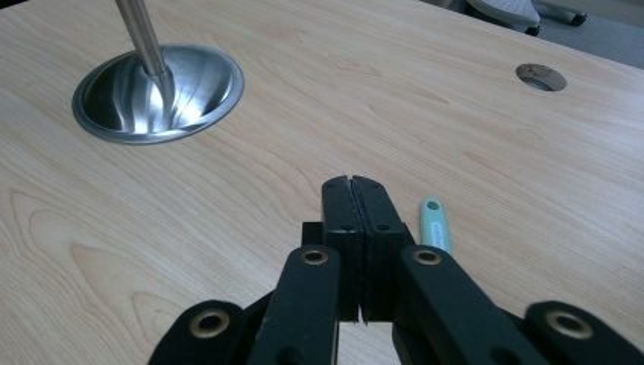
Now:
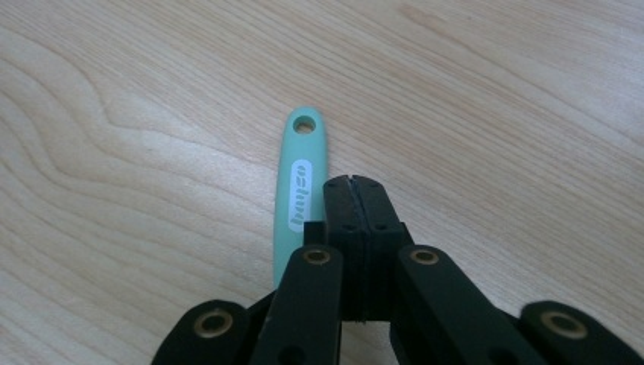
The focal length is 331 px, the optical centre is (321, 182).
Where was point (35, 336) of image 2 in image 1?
hidden
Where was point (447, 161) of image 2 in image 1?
[503, 231]
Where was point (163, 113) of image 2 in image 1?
hidden
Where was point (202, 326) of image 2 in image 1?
on the gripper
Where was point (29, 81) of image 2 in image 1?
[270, 172]
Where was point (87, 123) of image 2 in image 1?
[305, 196]
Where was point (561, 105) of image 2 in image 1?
[559, 207]
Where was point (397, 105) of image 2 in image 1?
[471, 200]
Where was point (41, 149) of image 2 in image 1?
[281, 207]
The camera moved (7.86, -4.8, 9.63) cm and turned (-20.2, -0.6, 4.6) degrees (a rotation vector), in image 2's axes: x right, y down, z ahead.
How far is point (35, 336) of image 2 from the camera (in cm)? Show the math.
Same point in image 1: hidden, so can't triangulate
Estimated depth: about 10.3 cm
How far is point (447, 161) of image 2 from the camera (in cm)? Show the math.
Same point in image 1: (503, 231)
Lens distortion: small
With the camera's turn undone = (503, 231) rotated by (20.2, 0.6, -4.6) degrees = (510, 98)
Parallax in x = 510 - 447 = 63 px
Pixels from centre = 510 - 321 = 189 px
Depth = (focal length * move right - pixels from centre * move ahead) / parallax = (331 * 7.86 - 189 * 9.63) / 63 = (2601.66 - 1820.07) / 63 = 781.59 / 63 = 12.4 cm
